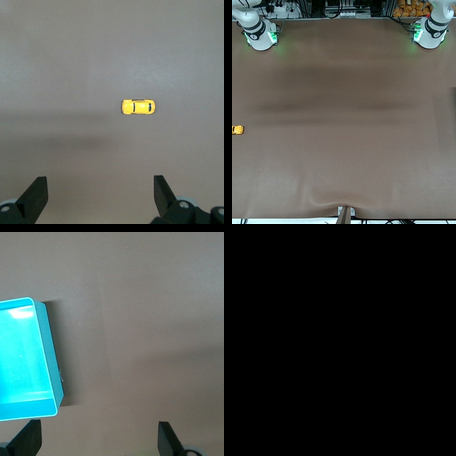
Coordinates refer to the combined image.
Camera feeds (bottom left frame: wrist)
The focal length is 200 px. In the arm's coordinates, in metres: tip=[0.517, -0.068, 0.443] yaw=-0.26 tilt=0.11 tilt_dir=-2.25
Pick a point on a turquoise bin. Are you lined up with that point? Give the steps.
Turquoise bin: at (49, 355)
Going straight down, the gripper lands at: (115, 350)
Offset right in the picture ≈ -0.187 m
Offset up in the picture ≈ -0.005 m
Picture right, in the arm's axes = (cos(yaw), sin(yaw)) = (cos(-0.26), sin(-0.26)) = (0.966, -0.257)
Picture up, in the arm's axes = (-sin(yaw), cos(yaw)) = (0.257, 0.966)
Move = offset right * picture right + offset up * picture up = -0.187 * (0.966, -0.257) + (-0.005) * (0.257, 0.966) = (-0.182, 0.043) m
Goal = tip + move = (0.517, -0.068) + (-0.182, 0.043) = (0.335, -0.025) m
Distance to move = sqrt((-0.182)^2 + 0.043^2) = 0.187 m
Lined up (within 0.02 m)? 0.187 >= 0.02, so no
